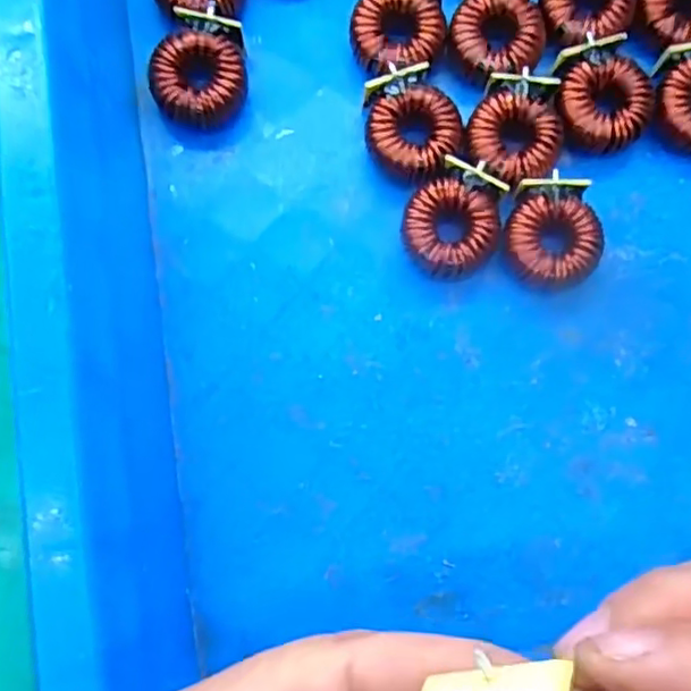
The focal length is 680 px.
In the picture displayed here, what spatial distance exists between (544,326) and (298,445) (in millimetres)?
106

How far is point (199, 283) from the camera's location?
0.270m

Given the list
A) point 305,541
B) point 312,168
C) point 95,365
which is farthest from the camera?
point 312,168

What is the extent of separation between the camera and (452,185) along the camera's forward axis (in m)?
0.260

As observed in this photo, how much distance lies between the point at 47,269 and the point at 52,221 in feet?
0.042

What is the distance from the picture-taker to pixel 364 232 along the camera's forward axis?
0.902 ft

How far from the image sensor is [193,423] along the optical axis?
25.6 centimetres

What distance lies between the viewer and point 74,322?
0.586 ft

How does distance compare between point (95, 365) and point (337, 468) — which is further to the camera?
point (337, 468)

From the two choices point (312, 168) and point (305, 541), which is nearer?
point (305, 541)

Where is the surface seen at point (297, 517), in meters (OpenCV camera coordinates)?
(-0.018, 0.065, 0.254)

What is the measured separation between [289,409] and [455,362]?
0.066 meters

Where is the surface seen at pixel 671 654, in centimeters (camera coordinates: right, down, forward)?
(4.7, 4.5, 9.5)

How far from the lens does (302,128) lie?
0.281m

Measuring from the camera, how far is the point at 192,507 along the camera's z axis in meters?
0.251

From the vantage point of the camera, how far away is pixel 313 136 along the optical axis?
0.921 ft

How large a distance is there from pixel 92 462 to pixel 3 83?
10.2 centimetres

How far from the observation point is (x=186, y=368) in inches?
10.27

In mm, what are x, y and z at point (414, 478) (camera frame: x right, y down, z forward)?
(26, 51, 256)

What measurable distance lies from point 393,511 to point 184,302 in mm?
113

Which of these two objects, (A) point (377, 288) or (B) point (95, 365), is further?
(A) point (377, 288)

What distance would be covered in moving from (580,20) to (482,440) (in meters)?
0.167

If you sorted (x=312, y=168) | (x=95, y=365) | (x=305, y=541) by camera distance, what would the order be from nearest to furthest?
1. (x=95, y=365)
2. (x=305, y=541)
3. (x=312, y=168)
